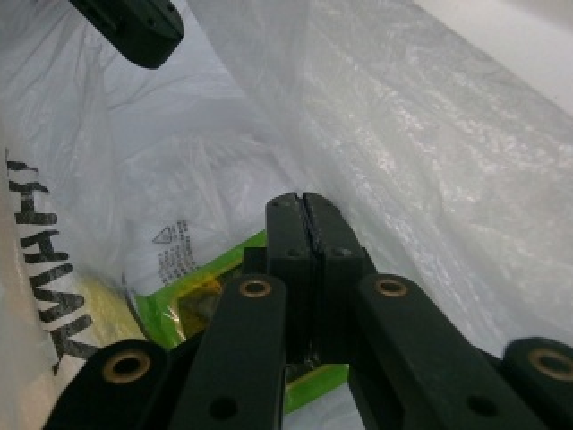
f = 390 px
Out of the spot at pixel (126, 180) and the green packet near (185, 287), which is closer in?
green packet near (185, 287)
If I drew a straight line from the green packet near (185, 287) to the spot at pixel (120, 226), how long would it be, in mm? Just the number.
79
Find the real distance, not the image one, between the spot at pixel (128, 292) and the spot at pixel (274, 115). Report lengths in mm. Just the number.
180
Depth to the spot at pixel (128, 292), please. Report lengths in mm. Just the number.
284
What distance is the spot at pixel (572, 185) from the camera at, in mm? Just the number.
257
